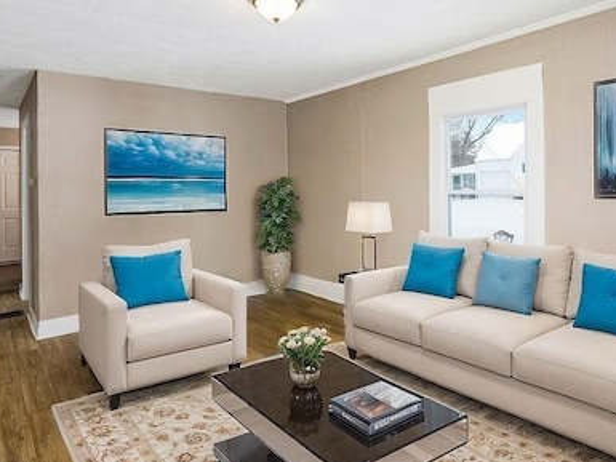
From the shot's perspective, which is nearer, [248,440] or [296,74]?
[248,440]

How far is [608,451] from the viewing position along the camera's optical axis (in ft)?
7.78

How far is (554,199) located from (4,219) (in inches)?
338

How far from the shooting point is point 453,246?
3.78 m

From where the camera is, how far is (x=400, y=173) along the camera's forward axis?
15.6ft

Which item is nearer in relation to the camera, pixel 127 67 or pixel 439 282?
pixel 439 282

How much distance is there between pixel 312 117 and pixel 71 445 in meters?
4.20

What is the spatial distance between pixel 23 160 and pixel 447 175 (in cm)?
479

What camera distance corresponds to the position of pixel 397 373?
364cm

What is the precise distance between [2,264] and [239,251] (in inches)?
198

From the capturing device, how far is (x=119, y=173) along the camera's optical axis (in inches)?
198

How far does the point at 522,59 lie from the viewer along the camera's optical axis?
3619mm

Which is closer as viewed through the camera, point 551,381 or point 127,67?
point 551,381

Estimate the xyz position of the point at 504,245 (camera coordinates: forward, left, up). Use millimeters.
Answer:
(3526, -1422, -94)

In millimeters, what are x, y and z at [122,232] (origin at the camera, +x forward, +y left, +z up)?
(5112, 1904, 1)

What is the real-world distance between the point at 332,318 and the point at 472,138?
2.24 m

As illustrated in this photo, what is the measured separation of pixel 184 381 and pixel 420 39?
312 centimetres

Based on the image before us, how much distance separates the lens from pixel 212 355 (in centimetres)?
344

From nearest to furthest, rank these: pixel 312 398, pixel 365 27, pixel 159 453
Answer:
pixel 312 398, pixel 159 453, pixel 365 27

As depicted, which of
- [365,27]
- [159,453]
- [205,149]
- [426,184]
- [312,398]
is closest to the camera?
[312,398]

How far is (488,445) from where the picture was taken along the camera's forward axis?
265cm

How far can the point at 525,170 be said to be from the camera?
3738 mm

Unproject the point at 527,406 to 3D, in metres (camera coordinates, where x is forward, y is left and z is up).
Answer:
(2.69, -1.17, -0.93)
